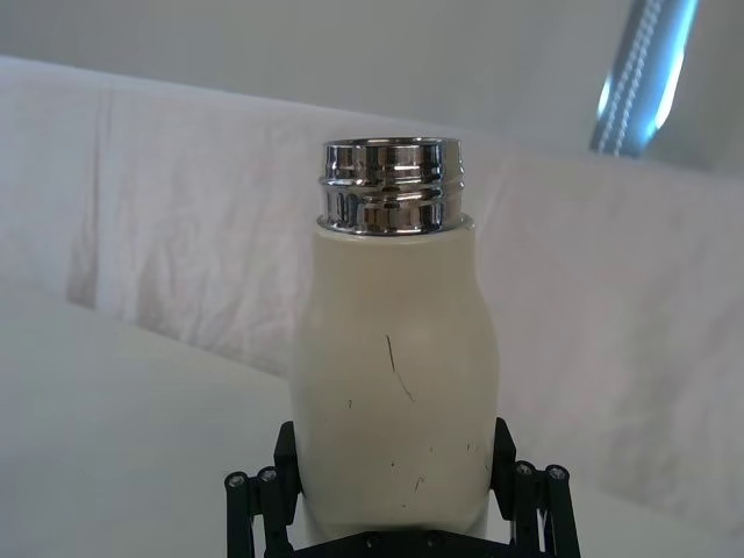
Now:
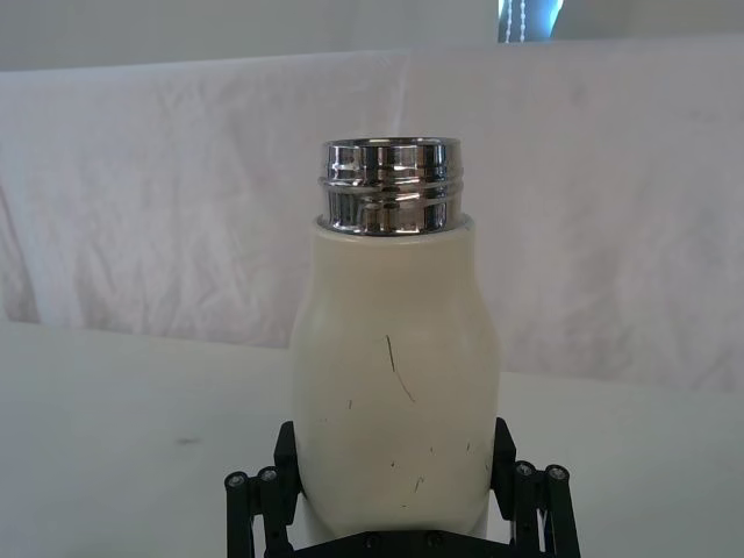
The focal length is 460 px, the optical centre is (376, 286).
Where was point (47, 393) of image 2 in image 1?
[100, 389]
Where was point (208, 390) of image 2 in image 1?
[254, 422]
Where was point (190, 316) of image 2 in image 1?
[240, 336]
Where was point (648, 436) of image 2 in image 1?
out of view
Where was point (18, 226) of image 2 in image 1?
[101, 214]
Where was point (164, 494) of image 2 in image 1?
[206, 530]
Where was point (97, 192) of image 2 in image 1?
[183, 200]
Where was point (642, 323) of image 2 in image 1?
[696, 452]
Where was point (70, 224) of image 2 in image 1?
[149, 224]
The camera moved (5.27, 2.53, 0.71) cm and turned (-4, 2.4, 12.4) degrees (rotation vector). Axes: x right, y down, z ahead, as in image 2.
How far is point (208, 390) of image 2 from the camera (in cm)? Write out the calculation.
Match in image 1: (254, 422)
Lens distortion: small
Corrected for the turn = (254, 422) rotated by (4, -2.4, -12.4) degrees = (264, 414)
Disparity in x = 264 - 208 = 56 px
Pixels from centre = 264 - 376 = -112 px
Depth = (focal length × move right - pixels from centre × move ahead) / disparity = (460 × 5.27 - (-112) × 0.71) / 56 = (2424.2 - (-79.52)) / 56 = 2503.72 / 56 = 44.7 cm
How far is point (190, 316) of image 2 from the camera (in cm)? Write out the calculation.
Match in image 1: (240, 336)
Lens distortion: small
Corrected for the turn = (240, 336) rotated by (4, -2.4, -12.4) degrees = (231, 335)
Disparity in x = 231 - 190 = 41 px
Pixels from centre = 231 - 376 = -145 px
Depth = (focal length × move right - pixels from centre × move ahead) / disparity = (460 × 5.27 - (-145) × 0.71) / 41 = (2424.2 - (-102.95)) / 41 = 2527.15 / 41 = 61.6 cm
